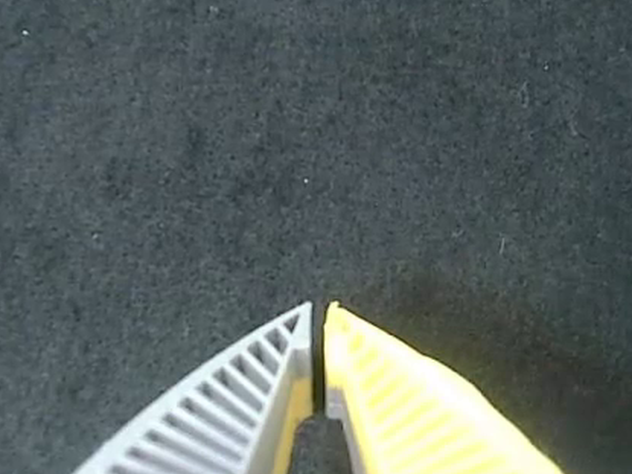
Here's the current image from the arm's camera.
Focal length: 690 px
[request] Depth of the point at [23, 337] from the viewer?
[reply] Close to 15.2 cm.
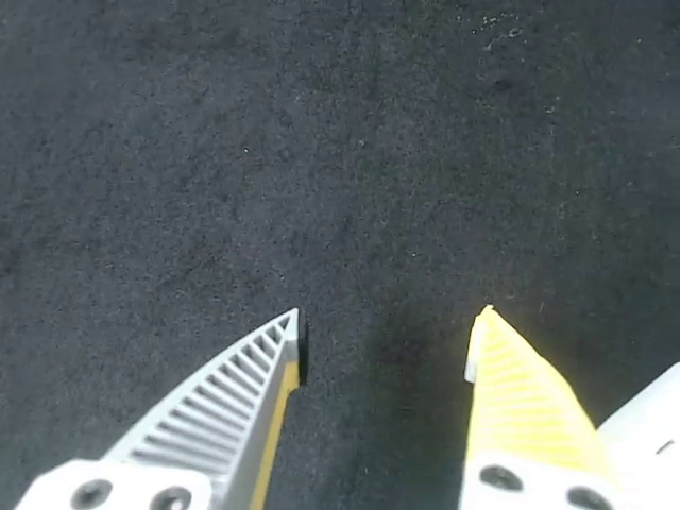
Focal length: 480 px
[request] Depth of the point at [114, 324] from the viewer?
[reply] Close to 17.7 cm.
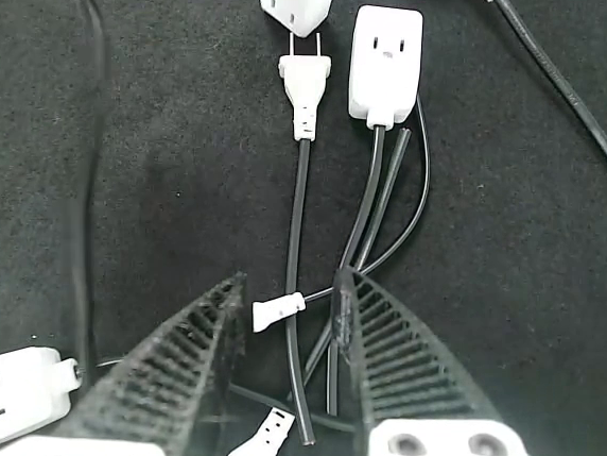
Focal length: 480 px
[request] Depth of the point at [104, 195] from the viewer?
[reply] Close to 21.1 cm.
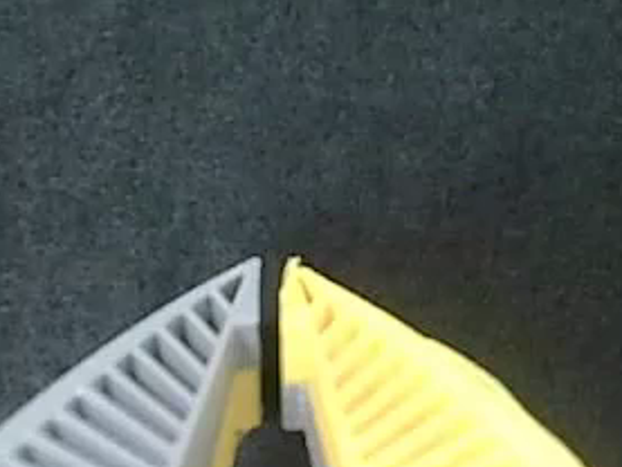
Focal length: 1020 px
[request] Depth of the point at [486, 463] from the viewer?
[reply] Close to 9.5 cm.
